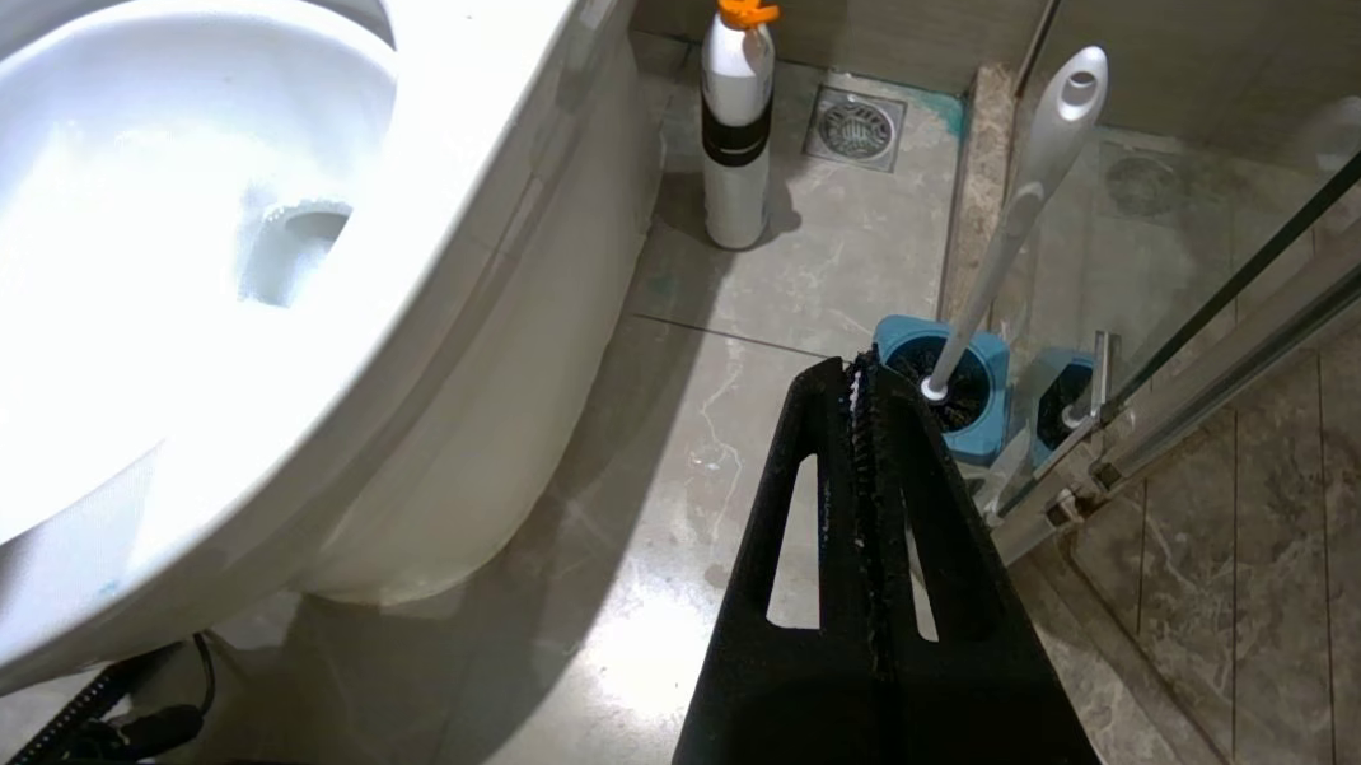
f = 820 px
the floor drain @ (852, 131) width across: 9.6 centimeters
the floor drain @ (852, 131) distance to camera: 90.3 centimeters
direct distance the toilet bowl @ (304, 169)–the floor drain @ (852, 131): 56.0 centimeters
